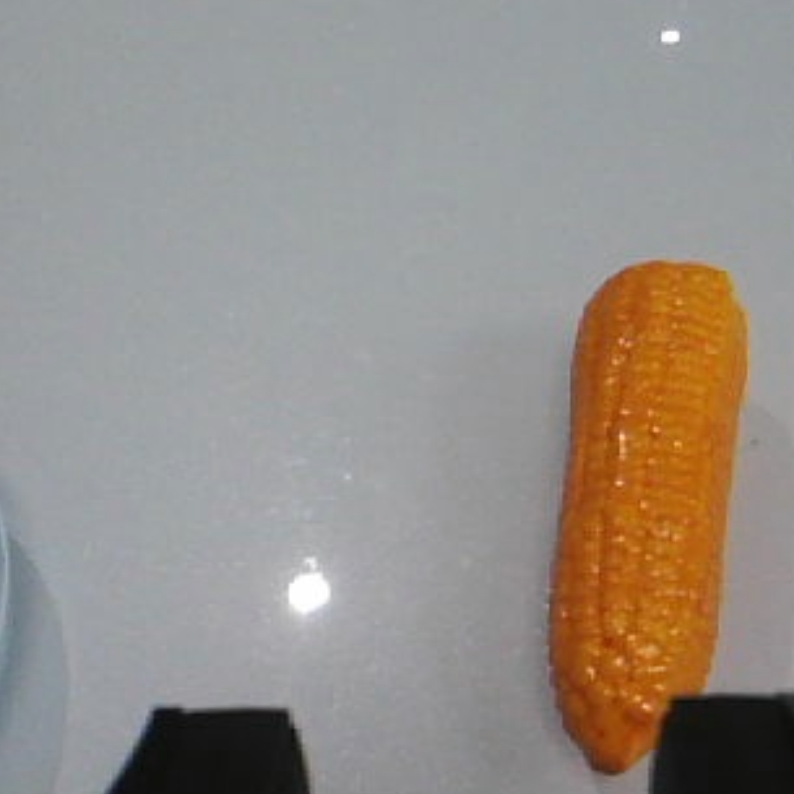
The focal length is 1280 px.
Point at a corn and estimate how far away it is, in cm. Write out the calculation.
Pixel: (662, 329)
Endpoints: (562, 509), (725, 525)
Apparent size = √((725 − 562)² + (525 − 509)²) = 164 px
True size ≈ 3.8 cm
Depth = focal length × true size / apparent size = 1280 × 3.8 / 164 = 29.7 cm
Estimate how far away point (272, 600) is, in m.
0.340
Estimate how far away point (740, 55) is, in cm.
44.3
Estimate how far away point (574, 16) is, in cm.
47.0
